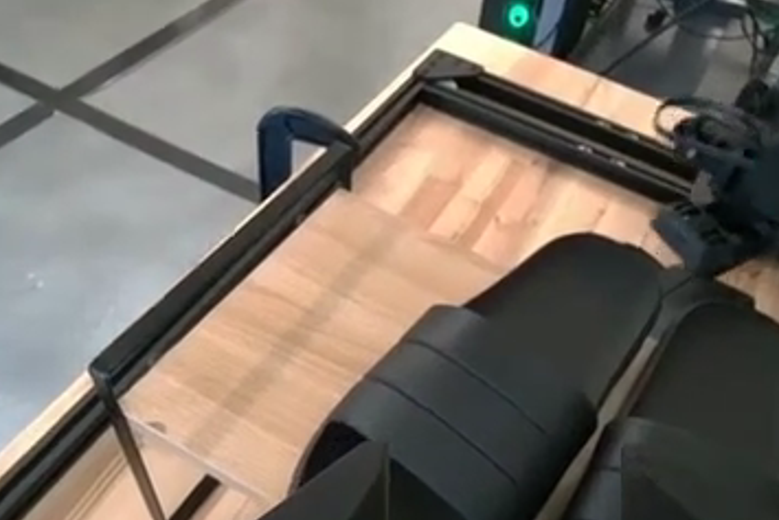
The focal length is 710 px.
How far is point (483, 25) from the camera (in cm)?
221.4
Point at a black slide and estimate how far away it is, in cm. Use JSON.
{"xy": [477, 402], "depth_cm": 29.6}
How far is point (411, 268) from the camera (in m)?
0.418
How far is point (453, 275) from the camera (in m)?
0.422
